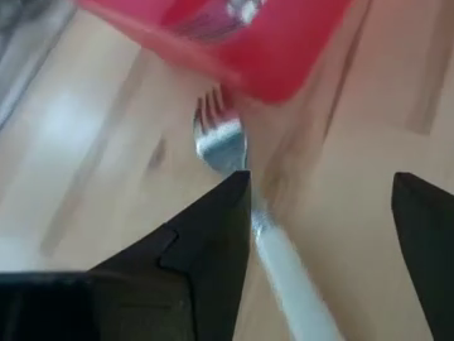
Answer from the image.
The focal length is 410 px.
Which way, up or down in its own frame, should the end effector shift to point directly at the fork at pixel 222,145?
down
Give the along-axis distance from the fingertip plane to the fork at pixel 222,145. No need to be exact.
8 centimeters
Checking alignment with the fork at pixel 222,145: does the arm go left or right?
left
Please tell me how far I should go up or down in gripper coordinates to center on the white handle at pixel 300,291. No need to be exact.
6 centimeters down
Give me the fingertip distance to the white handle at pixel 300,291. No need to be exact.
7 centimeters
